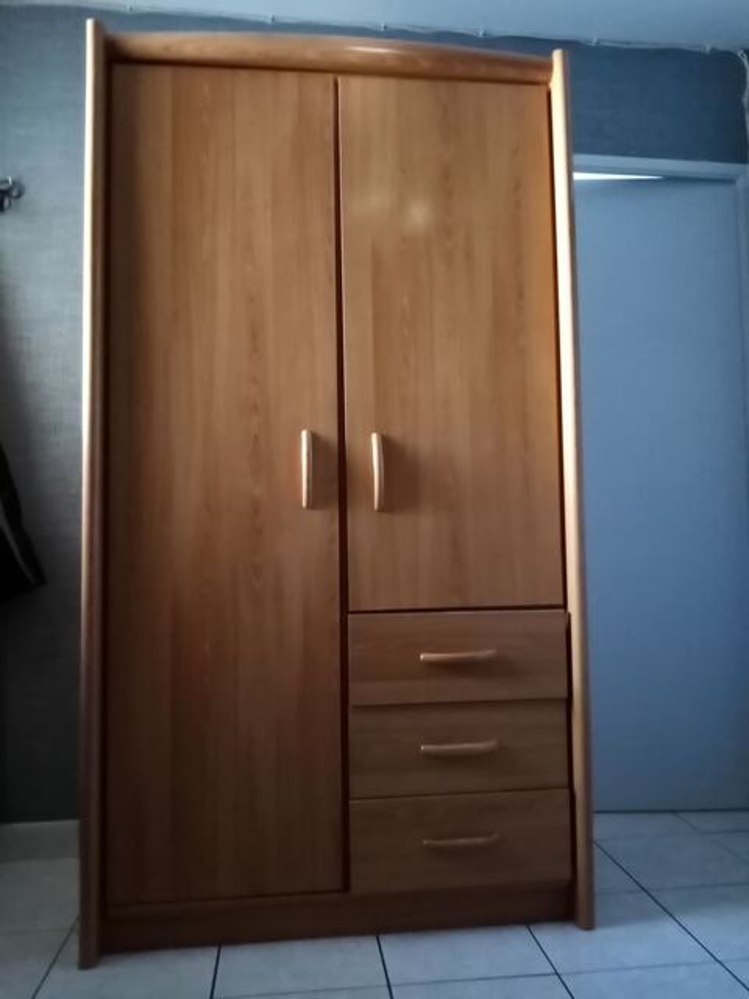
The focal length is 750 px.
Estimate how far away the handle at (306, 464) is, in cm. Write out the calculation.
Opposite edges: (306, 429), (305, 509)
True size ≈ 17.5 cm
Apparent size = √((306 - 305)² + (509 - 429)²) = 80 px
Distance from the camera = focal length × true size / apparent size = 750 × 17.5 / 80 = 164.1 cm
